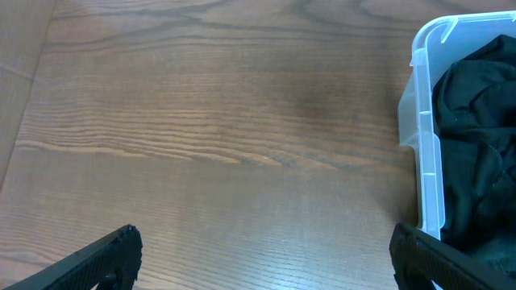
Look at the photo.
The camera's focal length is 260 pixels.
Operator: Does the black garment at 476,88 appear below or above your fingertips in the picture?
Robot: Above
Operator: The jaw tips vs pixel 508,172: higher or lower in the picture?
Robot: Lower
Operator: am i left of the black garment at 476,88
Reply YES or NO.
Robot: YES
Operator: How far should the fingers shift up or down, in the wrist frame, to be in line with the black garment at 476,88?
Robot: 11 millimeters up
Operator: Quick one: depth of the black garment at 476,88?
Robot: About 253 millimeters
